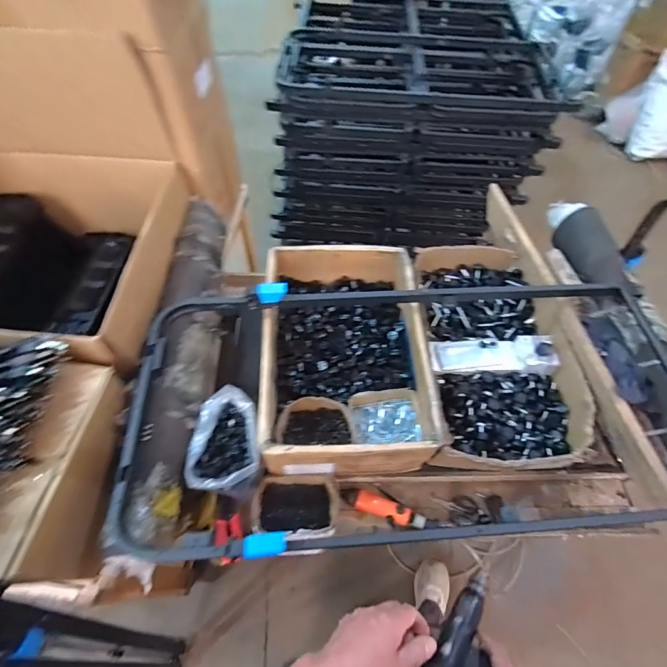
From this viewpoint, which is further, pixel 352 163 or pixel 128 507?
pixel 352 163

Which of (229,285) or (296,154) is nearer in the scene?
(229,285)

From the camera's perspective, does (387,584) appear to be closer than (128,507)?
No

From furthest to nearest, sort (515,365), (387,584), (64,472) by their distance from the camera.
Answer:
1. (387,584)
2. (515,365)
3. (64,472)

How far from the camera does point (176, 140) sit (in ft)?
3.006

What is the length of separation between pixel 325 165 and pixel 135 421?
1349 millimetres

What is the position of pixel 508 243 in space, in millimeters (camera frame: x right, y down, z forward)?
(507, -255, 1086)

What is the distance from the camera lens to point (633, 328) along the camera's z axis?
2.670 ft

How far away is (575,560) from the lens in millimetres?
1291

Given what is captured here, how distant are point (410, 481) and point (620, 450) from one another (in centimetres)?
44.4

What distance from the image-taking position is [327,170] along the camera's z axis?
5.425ft

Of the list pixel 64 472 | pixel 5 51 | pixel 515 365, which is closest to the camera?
pixel 64 472

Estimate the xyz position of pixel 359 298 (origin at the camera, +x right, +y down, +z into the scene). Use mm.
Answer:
(60, -74, 842)

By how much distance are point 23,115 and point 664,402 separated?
170.8 centimetres

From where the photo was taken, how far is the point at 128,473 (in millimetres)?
601

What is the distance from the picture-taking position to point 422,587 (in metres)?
1.136

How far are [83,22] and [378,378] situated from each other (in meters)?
1.024

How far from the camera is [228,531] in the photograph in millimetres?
757

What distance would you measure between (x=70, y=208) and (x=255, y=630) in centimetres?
146.7

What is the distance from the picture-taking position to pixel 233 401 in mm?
740

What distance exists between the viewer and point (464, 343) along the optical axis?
92.2cm

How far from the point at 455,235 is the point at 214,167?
1421mm

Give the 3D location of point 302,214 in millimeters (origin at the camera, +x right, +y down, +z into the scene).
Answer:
(-149, -571, 1865)
